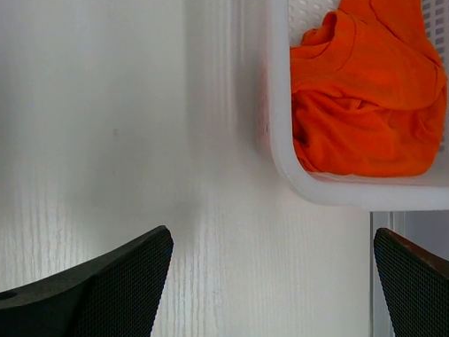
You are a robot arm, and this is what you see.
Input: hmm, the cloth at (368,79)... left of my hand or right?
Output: right
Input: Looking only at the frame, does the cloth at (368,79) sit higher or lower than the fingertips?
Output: higher
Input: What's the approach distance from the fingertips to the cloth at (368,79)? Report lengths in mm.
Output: 167
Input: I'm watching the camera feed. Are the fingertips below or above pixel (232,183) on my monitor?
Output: below
